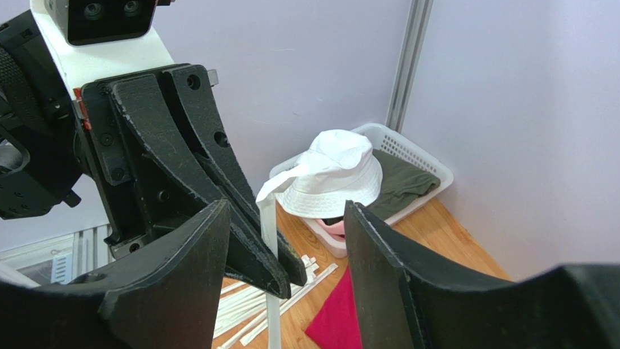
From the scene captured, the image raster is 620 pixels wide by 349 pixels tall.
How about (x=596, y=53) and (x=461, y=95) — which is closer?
(x=596, y=53)

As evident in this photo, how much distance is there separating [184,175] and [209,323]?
0.079 meters

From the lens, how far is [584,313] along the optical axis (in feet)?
0.112

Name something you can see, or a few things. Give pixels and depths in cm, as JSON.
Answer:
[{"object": "white hat", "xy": [336, 174], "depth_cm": 69.7}]

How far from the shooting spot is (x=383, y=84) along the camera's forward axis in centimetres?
90.1

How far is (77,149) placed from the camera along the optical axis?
0.222 metres

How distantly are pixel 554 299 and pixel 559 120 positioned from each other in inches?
26.37

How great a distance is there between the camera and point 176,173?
0.167m

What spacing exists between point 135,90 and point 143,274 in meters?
0.118

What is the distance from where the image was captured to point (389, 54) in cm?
85.2

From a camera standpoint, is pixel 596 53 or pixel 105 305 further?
pixel 596 53

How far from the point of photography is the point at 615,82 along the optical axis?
50.8 centimetres

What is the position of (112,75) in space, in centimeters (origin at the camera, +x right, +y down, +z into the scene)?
(-9.9, -4.9, 17.4)

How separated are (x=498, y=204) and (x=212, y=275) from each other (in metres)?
0.753

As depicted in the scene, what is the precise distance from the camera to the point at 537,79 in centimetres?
60.6

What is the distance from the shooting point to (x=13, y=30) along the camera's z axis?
0.187m

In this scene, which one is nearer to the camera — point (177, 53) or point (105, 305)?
point (105, 305)

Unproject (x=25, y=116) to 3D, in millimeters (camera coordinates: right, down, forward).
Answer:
(-173, -35, 208)
